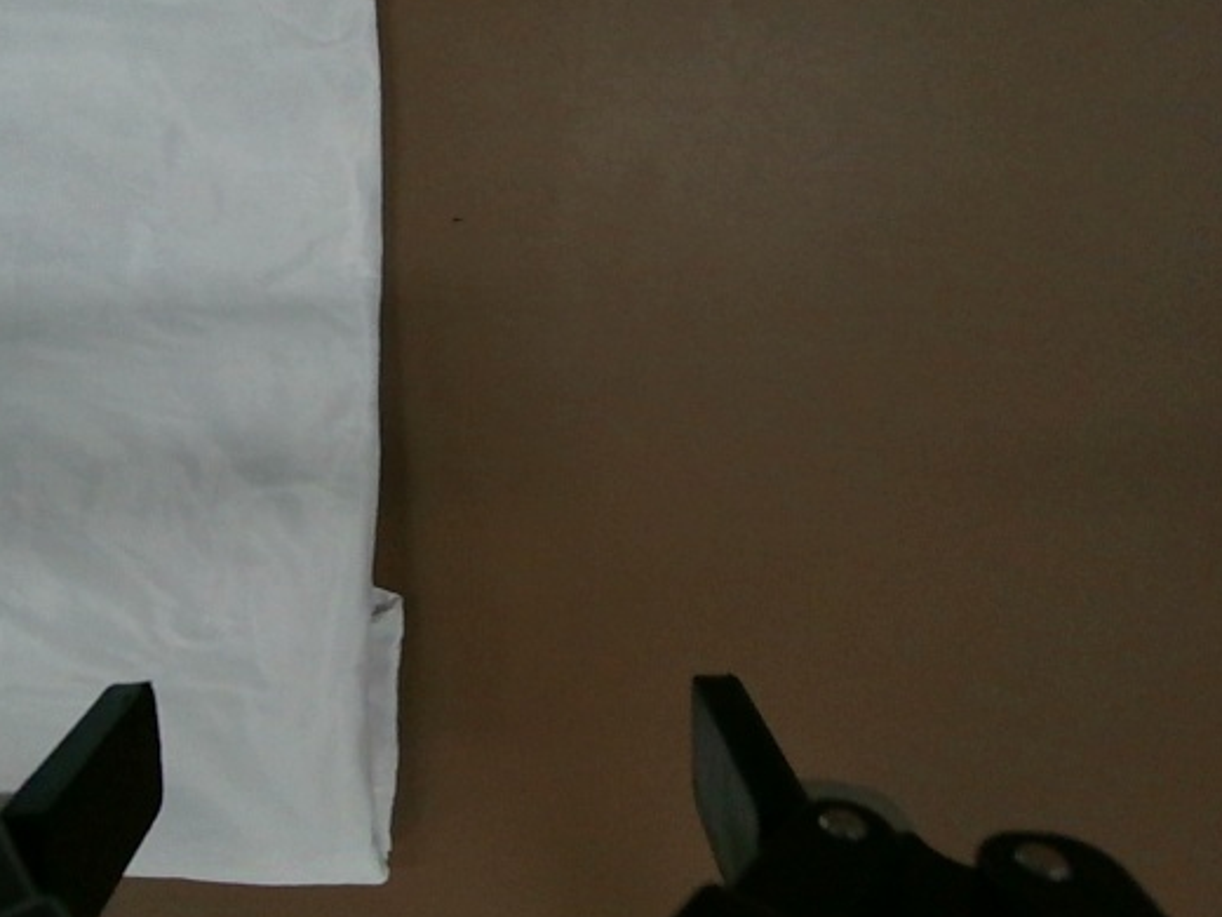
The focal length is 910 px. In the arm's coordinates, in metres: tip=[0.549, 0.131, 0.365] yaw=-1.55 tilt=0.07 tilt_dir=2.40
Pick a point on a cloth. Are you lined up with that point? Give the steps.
Cloth: at (81, 146)
Where the gripper would land: (491, 364)
Offset right in the image ~ -0.222 m
Offset up in the image ~ 0.125 m
Image right, in the arm's axes = (cos(yaw), sin(yaw)) = (cos(-1.55), sin(-1.55)) = (0.021, -1.000)
Image up, in the arm's axes = (-sin(yaw), cos(yaw)) = (1.000, 0.021)
Move = offset right * image right + offset up * image up = -0.222 * (0.021, -1.000) + 0.125 * (1.000, 0.021) = (0.120, 0.225) m
Target = tip + move = (0.549, 0.131) + (0.120, 0.225) = (0.669, 0.356) m
Length of the move = sqrt(0.120**2 + 0.225**2) = 0.255 m
Lined up (within 0.02 m)? 0.255 >= 0.02, so no
